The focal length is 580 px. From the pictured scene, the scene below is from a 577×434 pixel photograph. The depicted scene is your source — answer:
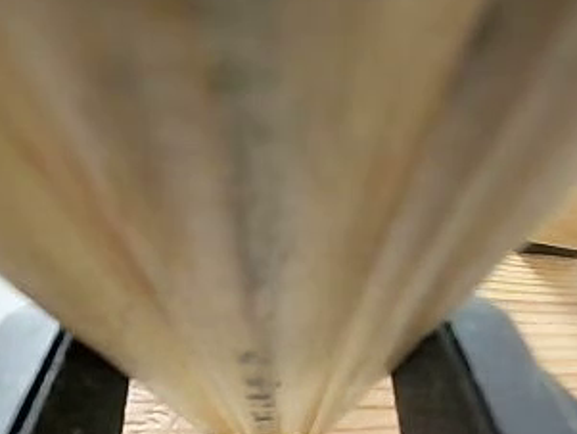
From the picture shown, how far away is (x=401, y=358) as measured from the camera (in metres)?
0.082

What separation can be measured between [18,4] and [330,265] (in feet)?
0.116

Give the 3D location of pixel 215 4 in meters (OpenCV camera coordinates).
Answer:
(-0.004, -0.013, 0.036)

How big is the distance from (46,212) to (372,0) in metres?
0.032

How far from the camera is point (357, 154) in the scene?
0.046 meters

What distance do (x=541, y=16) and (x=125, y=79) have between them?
2.8 cm

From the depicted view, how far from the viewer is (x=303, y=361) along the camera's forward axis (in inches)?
2.95

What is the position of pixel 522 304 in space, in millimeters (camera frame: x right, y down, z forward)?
(89, 33, 221)

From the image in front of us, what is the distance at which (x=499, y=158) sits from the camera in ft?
0.161

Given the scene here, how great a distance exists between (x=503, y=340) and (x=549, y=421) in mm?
12

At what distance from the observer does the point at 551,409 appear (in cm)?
6.1

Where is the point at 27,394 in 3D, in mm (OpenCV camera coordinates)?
(-28, 19, 62)

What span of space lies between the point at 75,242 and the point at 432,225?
3.4 cm

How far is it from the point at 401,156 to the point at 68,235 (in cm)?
3.1

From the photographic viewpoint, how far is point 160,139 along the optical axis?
4.4 centimetres

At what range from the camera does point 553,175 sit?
0.053 m

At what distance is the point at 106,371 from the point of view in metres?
0.079

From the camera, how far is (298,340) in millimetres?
69
